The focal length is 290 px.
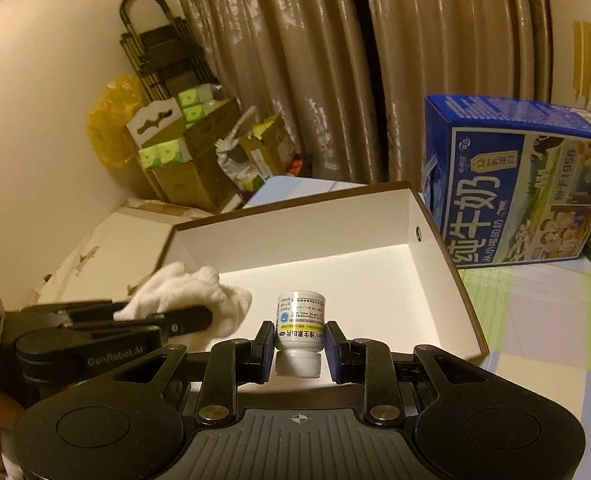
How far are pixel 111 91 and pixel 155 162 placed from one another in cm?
58.6

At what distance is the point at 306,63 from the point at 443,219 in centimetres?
130.9

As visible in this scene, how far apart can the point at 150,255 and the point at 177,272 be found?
3.209 feet

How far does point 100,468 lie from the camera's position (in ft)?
0.101

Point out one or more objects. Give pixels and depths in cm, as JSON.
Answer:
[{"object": "blue milk carton case", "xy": [515, 191], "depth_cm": 26.5}, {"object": "cloth", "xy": [191, 293], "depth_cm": 19.2}, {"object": "small white pill bottle", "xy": [300, 320], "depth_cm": 13.0}]

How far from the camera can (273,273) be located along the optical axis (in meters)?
0.446

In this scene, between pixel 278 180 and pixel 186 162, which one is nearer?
pixel 278 180

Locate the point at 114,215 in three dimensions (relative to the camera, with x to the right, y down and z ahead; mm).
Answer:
(-1017, -152, 1421)

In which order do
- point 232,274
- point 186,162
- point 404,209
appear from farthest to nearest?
point 186,162 → point 232,274 → point 404,209

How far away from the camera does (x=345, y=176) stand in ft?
5.510

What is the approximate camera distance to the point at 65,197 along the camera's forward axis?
1.194m

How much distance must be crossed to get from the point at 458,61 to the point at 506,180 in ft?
3.460

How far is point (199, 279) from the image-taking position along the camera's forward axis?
204 millimetres

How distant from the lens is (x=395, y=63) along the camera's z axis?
1.057 meters

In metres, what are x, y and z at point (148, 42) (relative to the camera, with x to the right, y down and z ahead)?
(-0.852, -1.167, 1.252)

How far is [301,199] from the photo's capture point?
37.7 cm

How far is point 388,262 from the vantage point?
16.15 inches

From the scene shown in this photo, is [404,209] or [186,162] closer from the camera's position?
[404,209]
